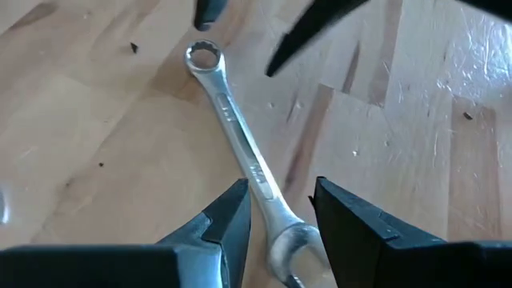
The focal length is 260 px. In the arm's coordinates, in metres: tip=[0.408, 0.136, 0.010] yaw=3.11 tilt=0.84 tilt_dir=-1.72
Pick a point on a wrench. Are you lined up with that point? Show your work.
Wrench: pixel (292, 235)
Where the gripper would land if lowered vertically: (277, 200)
Gap right in the image ≈ 0.006 m
Gap up in the image ≈ -0.016 m
Image right, in the arm's axes = (cos(yaw), sin(yaw)) = (cos(3.11), sin(3.11)) = (-1.000, 0.032)
Image up, in the arm's axes = (-sin(yaw), cos(yaw)) = (-0.032, -1.000)
Move = gap right * image right + gap up * image up = 0.006 * (-1.000, 0.032) + (-0.016) * (-0.032, -1.000) = (-0.005, 0.016) m
Goal = tip + move = (0.408, 0.136) + (-0.005, 0.016) = (0.403, 0.152) m
Distance to move = sqrt((-0.005)^2 + 0.016^2) = 0.017 m
Lined up (within 0.02 m)? 0.017 < 0.02, so yes
